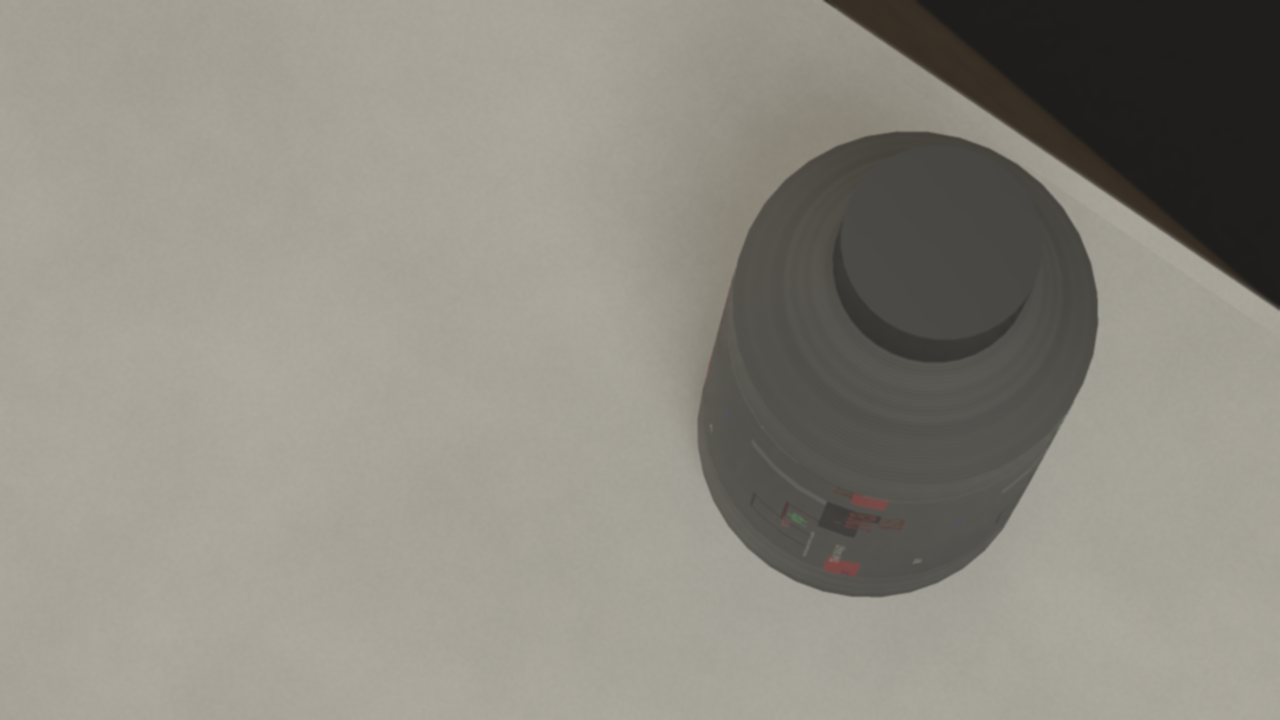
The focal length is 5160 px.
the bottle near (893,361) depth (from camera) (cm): 77
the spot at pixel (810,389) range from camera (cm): 78
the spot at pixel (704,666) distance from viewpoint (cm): 86
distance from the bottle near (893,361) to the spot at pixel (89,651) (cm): 16
